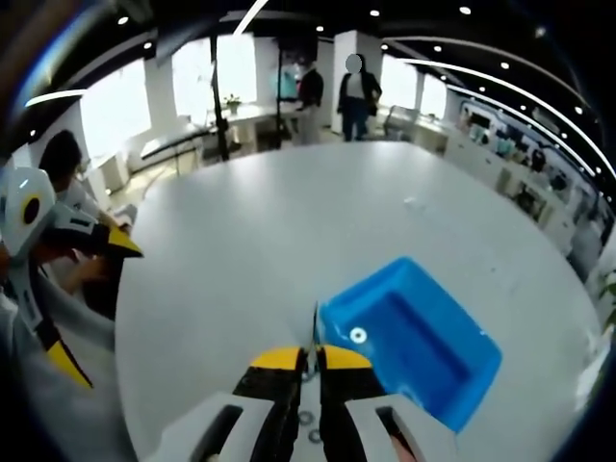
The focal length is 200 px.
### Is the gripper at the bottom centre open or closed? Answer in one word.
Closed

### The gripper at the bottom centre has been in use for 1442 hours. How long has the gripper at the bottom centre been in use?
1442 hours

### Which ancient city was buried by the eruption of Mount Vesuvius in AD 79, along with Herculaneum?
Pompeii

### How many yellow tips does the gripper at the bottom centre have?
It has two yellow tips.

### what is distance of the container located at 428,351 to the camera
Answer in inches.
7.2

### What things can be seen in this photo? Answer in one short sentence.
There is a blue tray on a pale table, two grippers, and people, desks, windows and ceiling lights in the background.

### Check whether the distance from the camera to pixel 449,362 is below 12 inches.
Yes

